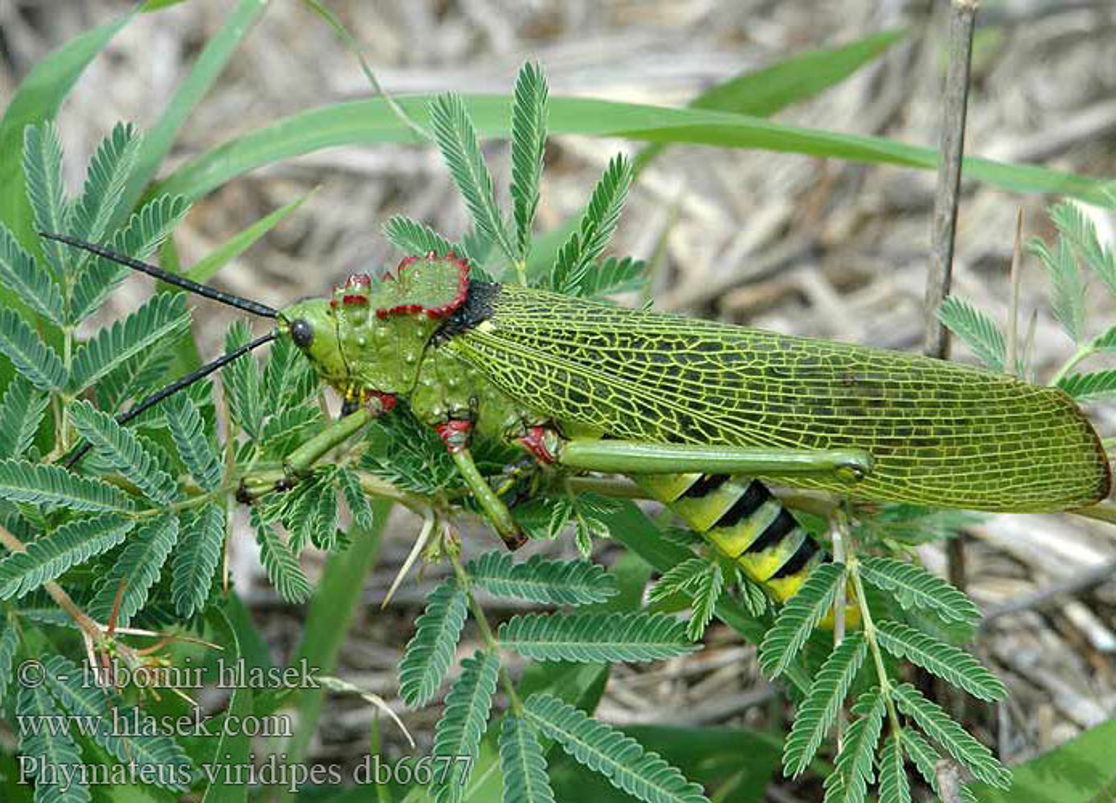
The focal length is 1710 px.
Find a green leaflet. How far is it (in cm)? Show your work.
Position in the image: (596, 636)
Edges: (498, 635), (696, 646)
Size in the image = sqrt((696 - 498)^2 + (646 - 635)^2) = 198 px
Actual size: about 1.8 cm
Distance = focal length * actual size / size in the image = 1710 * 1.8 / 198 = 15.5 cm
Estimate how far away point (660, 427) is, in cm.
16.1
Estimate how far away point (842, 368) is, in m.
0.160
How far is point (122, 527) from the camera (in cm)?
15.1
